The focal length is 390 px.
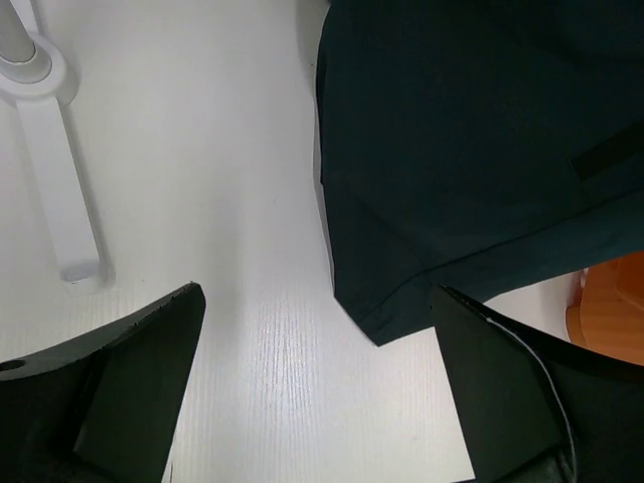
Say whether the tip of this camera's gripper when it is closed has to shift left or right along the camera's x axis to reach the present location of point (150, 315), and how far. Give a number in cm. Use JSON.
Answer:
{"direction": "left", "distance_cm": 4.6}

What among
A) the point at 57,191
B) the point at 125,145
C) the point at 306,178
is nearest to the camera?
the point at 57,191

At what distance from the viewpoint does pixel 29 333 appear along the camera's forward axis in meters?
0.30

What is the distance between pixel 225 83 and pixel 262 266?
7.18 inches

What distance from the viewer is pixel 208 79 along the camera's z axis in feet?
1.23

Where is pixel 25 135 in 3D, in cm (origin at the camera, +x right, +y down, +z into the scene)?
(-23.4, -8.6, 30.5)

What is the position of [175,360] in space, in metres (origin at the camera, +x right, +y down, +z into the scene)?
(-0.046, 0.036, 0.120)

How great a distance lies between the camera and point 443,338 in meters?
0.14

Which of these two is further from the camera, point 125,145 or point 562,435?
point 125,145

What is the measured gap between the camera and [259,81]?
39.1 centimetres

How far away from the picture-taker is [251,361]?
0.35 m

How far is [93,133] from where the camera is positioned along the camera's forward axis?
0.34 m

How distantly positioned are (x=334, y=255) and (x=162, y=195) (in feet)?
0.55

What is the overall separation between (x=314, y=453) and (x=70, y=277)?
25.4cm

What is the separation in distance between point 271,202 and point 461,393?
0.29 meters

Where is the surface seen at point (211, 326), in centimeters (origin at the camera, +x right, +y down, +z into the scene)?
(-9.8, 7.2, 34.4)

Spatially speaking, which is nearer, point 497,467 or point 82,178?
point 497,467

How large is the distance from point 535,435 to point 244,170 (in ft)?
1.10

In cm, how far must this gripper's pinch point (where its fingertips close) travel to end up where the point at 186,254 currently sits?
23.1

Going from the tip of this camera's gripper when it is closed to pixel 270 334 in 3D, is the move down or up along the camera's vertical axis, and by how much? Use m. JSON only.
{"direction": "down", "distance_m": 0.062}

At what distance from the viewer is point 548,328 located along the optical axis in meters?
0.45

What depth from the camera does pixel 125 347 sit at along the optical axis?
0.09m

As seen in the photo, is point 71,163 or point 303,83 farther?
point 303,83

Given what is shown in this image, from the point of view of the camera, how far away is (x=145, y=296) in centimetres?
33.1

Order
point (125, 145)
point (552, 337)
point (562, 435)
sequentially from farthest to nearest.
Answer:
1. point (125, 145)
2. point (552, 337)
3. point (562, 435)

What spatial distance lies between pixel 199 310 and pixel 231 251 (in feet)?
0.71

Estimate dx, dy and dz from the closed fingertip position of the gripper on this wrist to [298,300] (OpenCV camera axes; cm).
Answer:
(-2.2, 3.3, 22.1)
